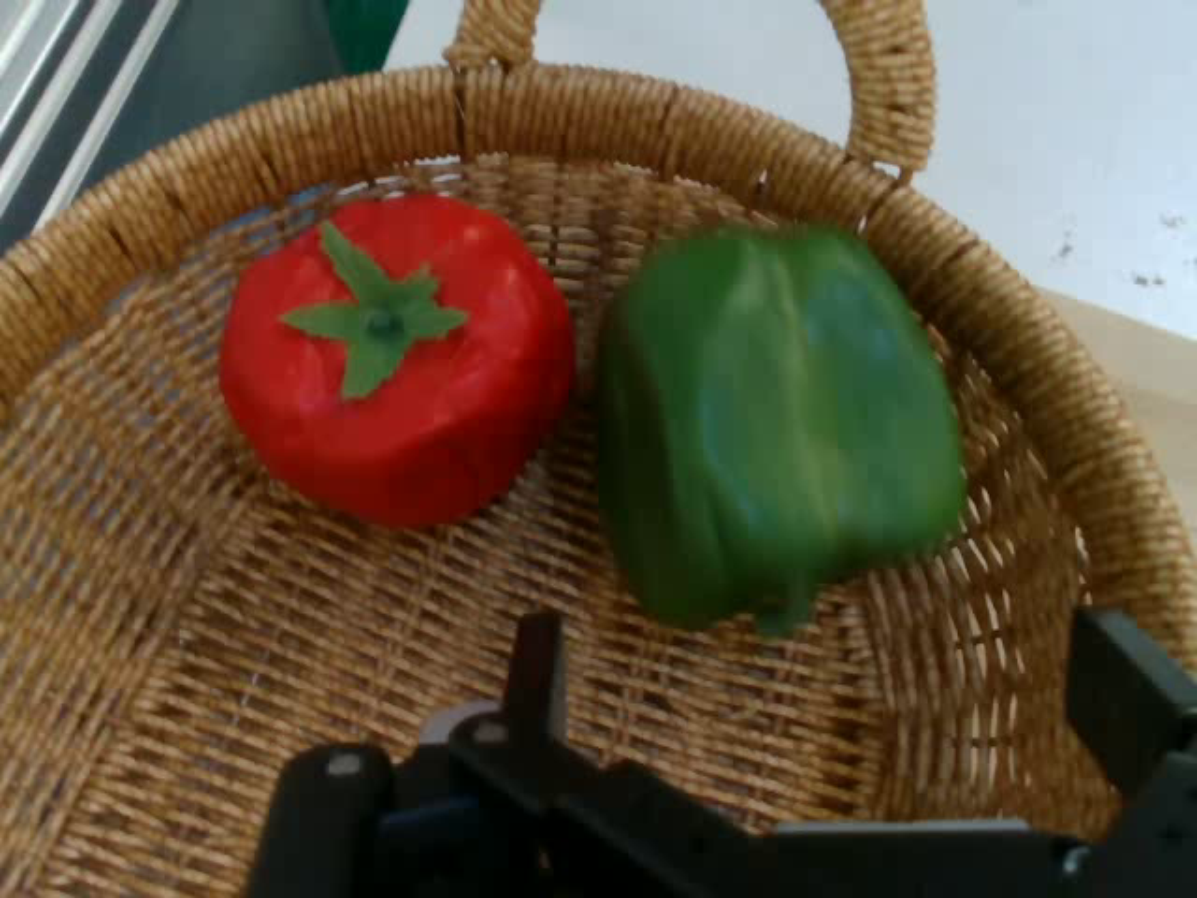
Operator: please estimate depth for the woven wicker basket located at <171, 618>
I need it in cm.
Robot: 27.8cm
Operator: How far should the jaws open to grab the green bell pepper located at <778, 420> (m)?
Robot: 0.073m
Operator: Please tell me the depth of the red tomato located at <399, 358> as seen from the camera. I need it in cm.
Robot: 23.5cm
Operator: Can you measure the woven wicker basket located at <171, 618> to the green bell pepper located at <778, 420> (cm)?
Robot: 15.9cm
